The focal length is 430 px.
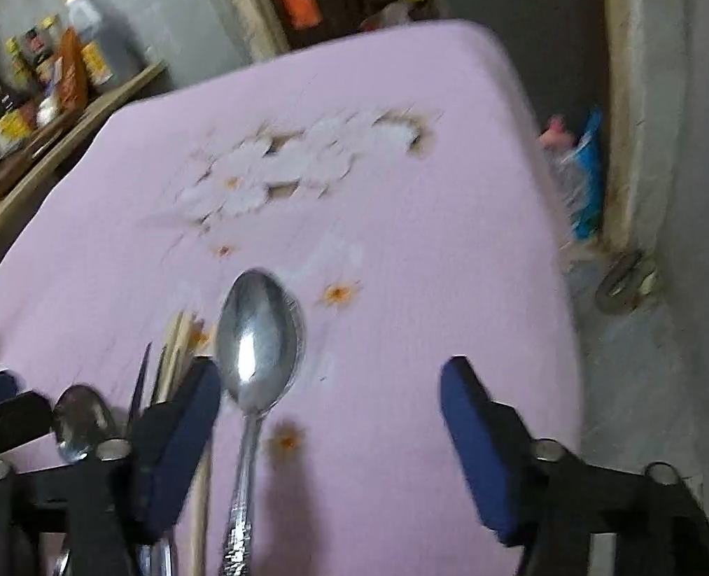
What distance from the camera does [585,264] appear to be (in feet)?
3.31

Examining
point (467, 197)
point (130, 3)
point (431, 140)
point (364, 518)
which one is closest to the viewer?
point (364, 518)

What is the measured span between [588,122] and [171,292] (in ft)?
4.15

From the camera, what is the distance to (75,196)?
0.37 m

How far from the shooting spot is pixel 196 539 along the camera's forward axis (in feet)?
0.39

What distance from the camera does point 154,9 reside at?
67.3 centimetres

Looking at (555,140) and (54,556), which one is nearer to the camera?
(54,556)

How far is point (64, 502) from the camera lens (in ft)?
0.19

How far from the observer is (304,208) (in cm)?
22.9

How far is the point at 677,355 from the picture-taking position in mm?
755

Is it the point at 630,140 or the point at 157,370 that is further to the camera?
the point at 630,140

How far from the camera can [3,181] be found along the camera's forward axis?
1.586 ft

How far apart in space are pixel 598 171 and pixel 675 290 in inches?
14.16

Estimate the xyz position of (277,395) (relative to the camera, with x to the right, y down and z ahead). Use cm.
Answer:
(-2.7, 3.9, 14.9)

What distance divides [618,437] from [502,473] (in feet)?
2.82

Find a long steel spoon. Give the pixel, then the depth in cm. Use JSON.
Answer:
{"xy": [257, 334], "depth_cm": 15.3}

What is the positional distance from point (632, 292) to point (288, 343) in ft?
3.31

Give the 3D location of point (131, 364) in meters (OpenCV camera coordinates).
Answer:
(-0.104, 0.038, 0.182)
